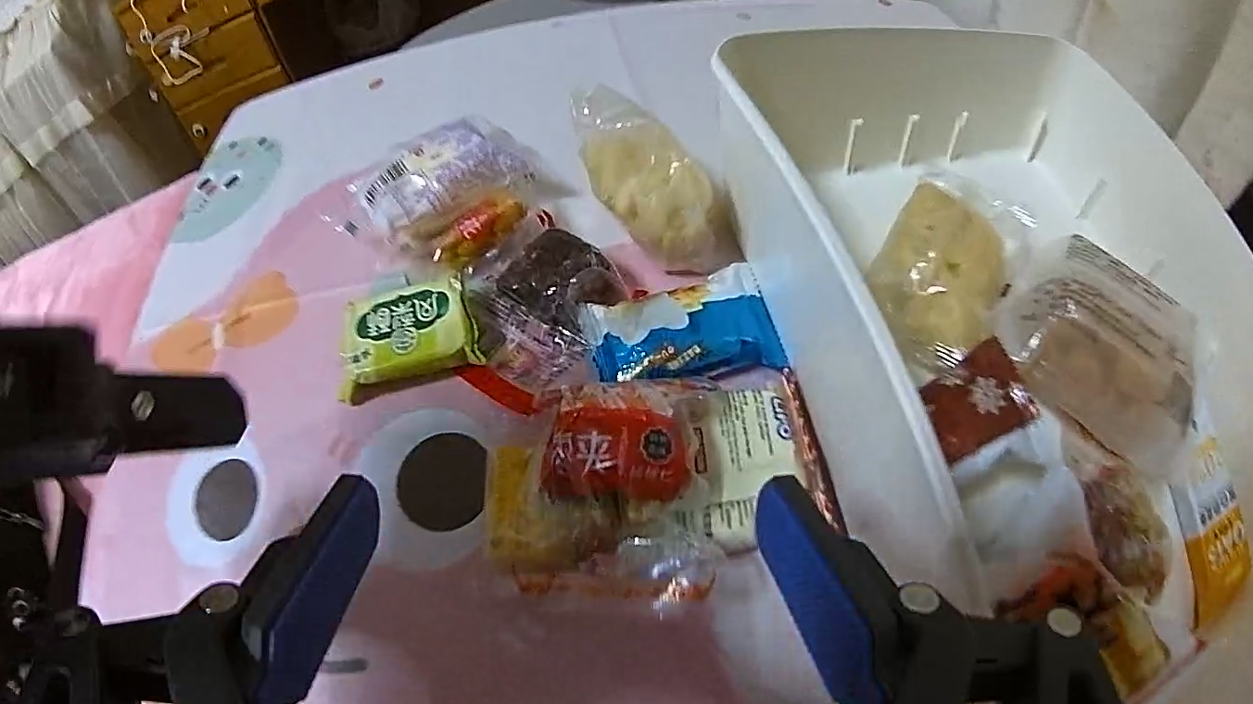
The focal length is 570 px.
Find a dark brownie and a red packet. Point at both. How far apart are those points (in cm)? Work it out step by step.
Dark brownie: at (556, 269), depth ≈ 24.2 cm
Red packet: at (621, 449), depth ≈ 16.7 cm
Difference in the image plane ≈ 6.5 cm
Depth difference = 24.2 - 16.7 = 7.5 cm
Distance = √(difference in the image plane² + depth difference²) = √(6.5² + 7.5²) = 9.9 cm
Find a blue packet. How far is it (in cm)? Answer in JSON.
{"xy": [686, 338], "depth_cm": 21.2}
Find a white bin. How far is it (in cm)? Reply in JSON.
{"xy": [751, 134], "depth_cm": 18.4}
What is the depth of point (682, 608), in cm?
17.7
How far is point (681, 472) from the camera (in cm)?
16.8
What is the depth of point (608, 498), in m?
0.17
